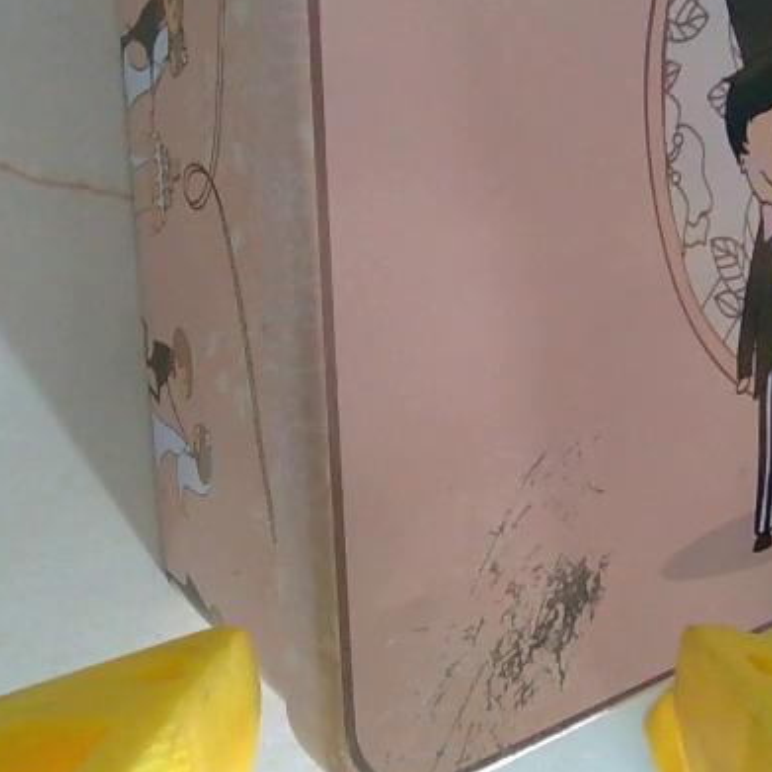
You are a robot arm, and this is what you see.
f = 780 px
What does the arm have to do, in the gripper's frame, to bring its fingertips to the flat pink metal box located at column 492, row 301? Answer: Move 0.1 inches right, 1.4 inches up and 1.3 inches forward.
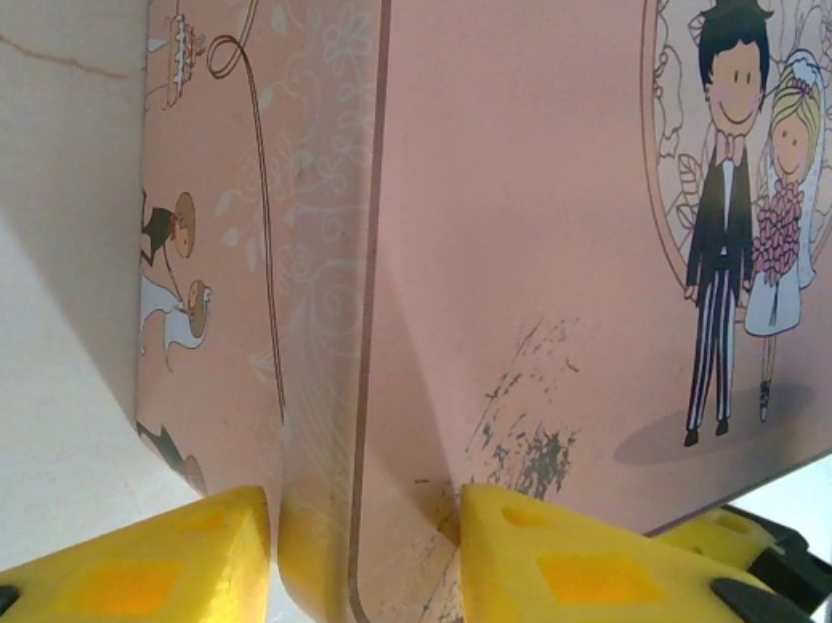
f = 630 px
What does the arm have to do, in the gripper's frame, to bring its fingertips to the pink box located at column 558, row 221? Answer: Move 1.2 inches right, 1.5 inches up and 0.9 inches forward.
